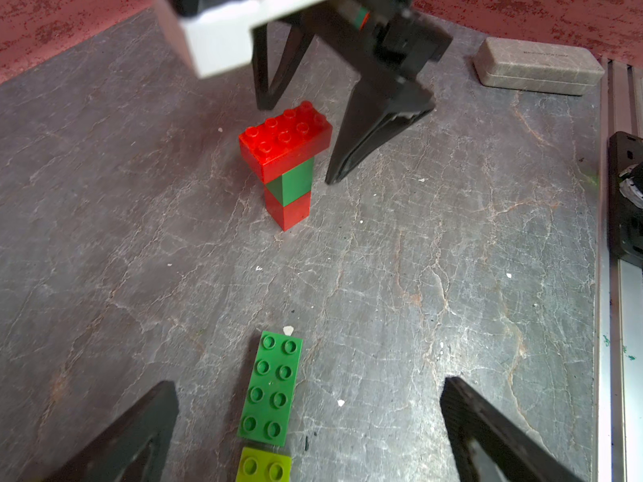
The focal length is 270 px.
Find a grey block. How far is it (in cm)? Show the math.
Location: (535, 66)
Endpoints: (534, 91), (540, 42)
Apparent size = sqrt((540 - 534)^2 + (91 - 42)^2) = 49 px
Actual size: about 7.0 cm
Depth = focal length * actual size / apparent size = 270 * 7.0 / 49 = 38.6 cm
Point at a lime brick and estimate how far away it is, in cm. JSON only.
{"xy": [264, 465], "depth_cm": 16.7}
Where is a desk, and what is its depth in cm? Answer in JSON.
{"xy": [93, 250], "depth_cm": 24.7}
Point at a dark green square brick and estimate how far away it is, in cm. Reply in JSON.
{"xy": [293, 179], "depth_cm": 21.9}
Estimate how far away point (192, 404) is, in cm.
19.6
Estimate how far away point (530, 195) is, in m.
0.311
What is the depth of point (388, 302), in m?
0.241
